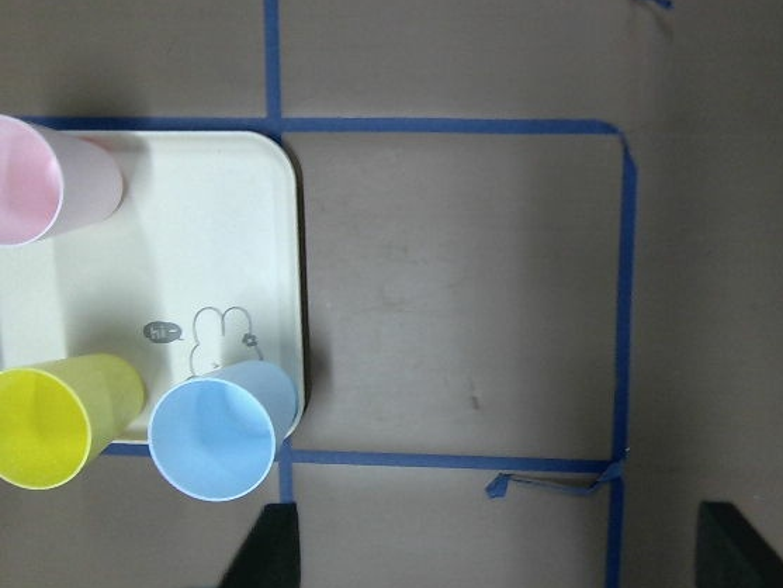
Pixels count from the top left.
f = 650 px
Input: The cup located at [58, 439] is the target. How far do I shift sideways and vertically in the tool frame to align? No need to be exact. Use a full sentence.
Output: The sideways and vertical offset from the gripper's axis to the cup located at [58, 439] is 28 cm to the left and 8 cm down.
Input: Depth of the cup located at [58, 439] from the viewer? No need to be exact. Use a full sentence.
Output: Seen from the camera, the cup located at [58, 439] lies at a depth of 44 cm.
